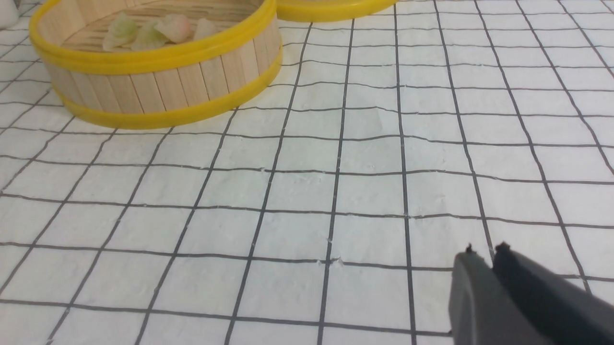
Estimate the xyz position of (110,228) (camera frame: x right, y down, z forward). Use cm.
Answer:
(-13.8, 3.3, 29.4)

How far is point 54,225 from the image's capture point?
29.9 centimetres

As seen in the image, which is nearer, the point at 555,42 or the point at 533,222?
the point at 533,222

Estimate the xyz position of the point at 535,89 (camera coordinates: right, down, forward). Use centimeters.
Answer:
(19.2, -8.0, 38.4)

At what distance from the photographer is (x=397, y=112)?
0.371 metres

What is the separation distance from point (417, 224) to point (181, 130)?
21.4 cm

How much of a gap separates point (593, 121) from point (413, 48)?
7.15 inches

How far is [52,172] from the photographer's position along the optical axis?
0.341 metres

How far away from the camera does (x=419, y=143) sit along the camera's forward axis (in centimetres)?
33.9

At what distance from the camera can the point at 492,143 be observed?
1.097 ft

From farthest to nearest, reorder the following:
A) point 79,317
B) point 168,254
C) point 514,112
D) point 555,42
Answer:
1. point 555,42
2. point 514,112
3. point 168,254
4. point 79,317

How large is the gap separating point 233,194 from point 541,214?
20.6 cm

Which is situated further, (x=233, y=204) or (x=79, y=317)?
(x=233, y=204)

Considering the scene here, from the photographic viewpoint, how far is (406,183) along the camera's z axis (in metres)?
0.308

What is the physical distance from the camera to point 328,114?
14.74 inches

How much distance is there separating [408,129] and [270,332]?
0.199 meters

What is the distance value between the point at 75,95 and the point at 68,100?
2.0 centimetres

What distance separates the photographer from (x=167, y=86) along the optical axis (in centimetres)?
35.3

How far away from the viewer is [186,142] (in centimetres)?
35.8

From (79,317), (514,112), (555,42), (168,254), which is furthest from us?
(555,42)

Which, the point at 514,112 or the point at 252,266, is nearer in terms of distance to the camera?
the point at 252,266

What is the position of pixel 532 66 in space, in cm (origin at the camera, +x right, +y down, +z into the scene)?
(20.3, -10.7, 41.1)

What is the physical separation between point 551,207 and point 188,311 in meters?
0.235
